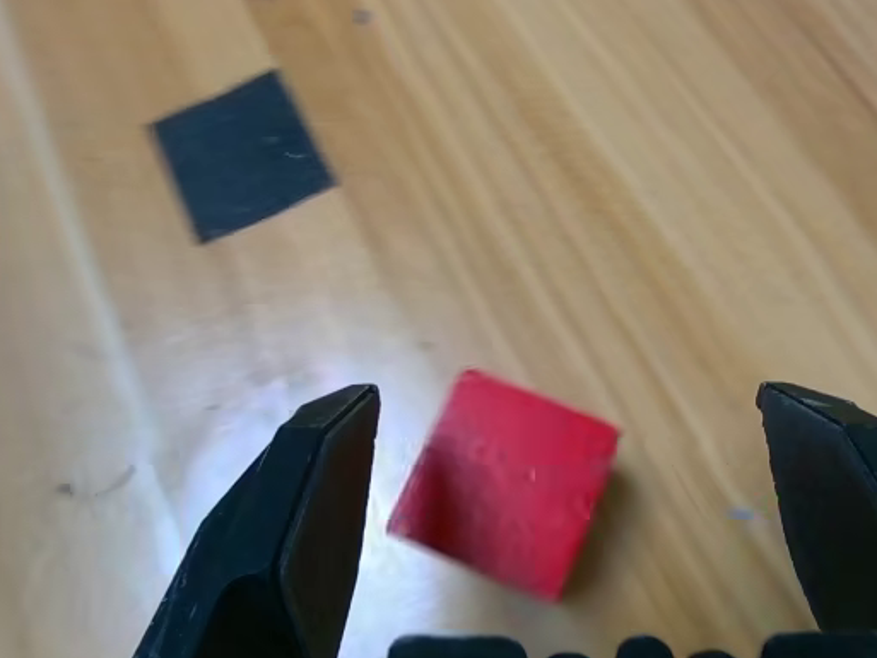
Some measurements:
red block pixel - (505, 481)
